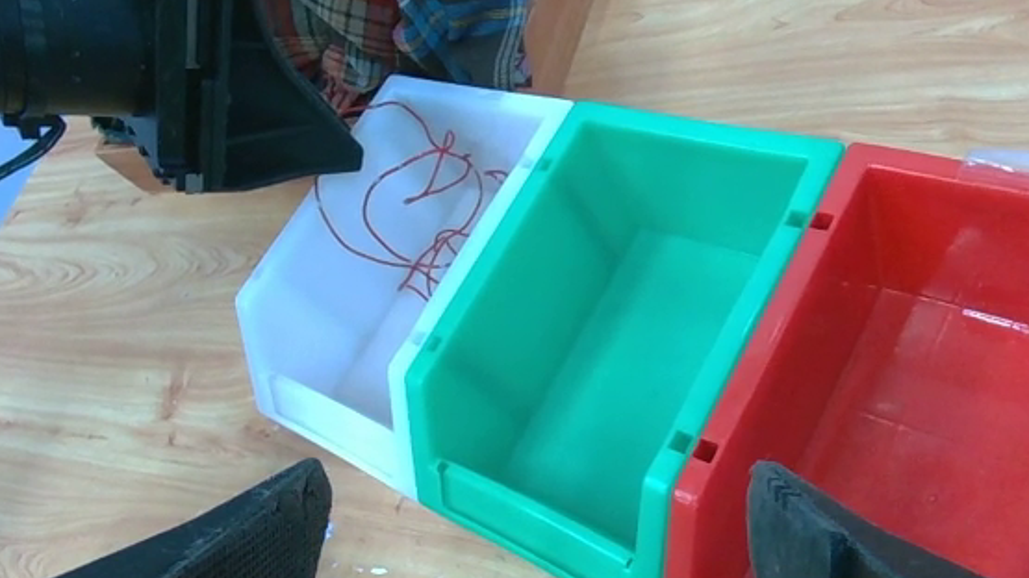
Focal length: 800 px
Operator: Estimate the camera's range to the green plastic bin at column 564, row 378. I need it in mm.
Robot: 375 mm
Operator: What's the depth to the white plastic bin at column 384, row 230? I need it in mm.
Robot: 422 mm
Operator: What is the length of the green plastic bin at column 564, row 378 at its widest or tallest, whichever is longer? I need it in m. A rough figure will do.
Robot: 0.18 m
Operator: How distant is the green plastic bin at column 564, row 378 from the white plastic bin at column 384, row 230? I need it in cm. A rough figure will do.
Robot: 13 cm
